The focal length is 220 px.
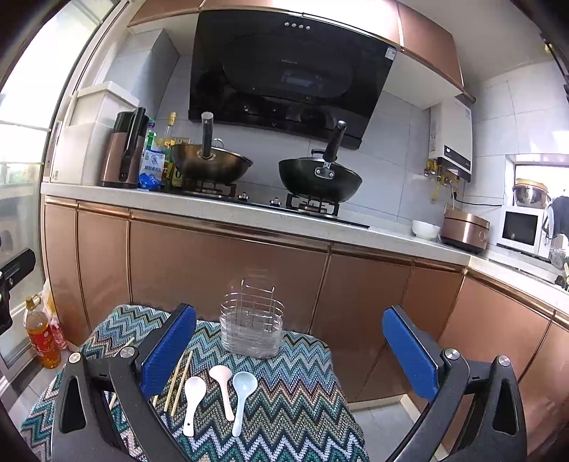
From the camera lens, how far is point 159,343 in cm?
7.4

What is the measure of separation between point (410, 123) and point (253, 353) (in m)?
1.452

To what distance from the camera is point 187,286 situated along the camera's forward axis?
55.3 cm

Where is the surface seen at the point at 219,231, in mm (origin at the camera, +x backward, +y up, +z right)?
(-530, 26, -175)

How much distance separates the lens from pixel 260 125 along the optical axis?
963 mm

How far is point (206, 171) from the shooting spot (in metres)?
0.701

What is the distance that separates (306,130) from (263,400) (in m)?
1.079

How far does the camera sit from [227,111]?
35.48 inches

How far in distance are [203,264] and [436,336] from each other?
928 mm

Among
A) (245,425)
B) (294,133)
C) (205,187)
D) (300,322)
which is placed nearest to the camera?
(245,425)

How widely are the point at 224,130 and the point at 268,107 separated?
0.866 ft

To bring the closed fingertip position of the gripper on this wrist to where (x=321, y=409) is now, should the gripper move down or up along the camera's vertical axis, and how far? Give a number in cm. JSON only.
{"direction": "down", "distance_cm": 29.3}

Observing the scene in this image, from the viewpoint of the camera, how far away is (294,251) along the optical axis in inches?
22.15

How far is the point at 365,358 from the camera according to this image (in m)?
0.679

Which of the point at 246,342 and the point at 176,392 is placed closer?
the point at 176,392

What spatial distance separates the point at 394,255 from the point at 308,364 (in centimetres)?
39.2

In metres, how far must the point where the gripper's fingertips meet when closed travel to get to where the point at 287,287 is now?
0.462

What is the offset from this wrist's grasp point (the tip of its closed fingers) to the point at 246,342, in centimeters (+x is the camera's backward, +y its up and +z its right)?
(-32.9, -19.3, -10.0)

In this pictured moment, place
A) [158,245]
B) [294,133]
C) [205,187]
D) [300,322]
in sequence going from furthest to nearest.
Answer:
[294,133], [205,187], [300,322], [158,245]

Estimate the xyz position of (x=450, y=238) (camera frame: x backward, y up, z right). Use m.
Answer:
(-1.030, 0.021, 0.933)

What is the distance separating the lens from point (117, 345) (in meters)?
0.350

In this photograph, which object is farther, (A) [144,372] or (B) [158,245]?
(B) [158,245]

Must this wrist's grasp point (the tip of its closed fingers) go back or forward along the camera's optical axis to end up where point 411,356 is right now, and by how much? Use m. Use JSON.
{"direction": "back", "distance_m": 0.052}

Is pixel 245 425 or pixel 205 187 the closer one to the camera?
pixel 245 425

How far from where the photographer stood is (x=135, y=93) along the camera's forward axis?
0.639 metres

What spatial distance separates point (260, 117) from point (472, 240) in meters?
1.299

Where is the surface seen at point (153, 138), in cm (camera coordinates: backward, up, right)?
(-66.4, 40.5, -52.9)
